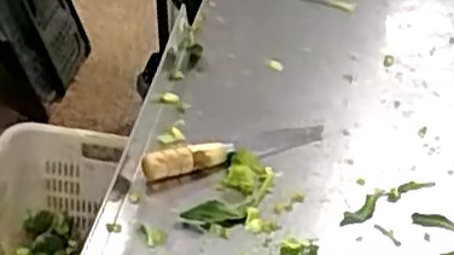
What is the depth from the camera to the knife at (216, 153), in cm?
81.9
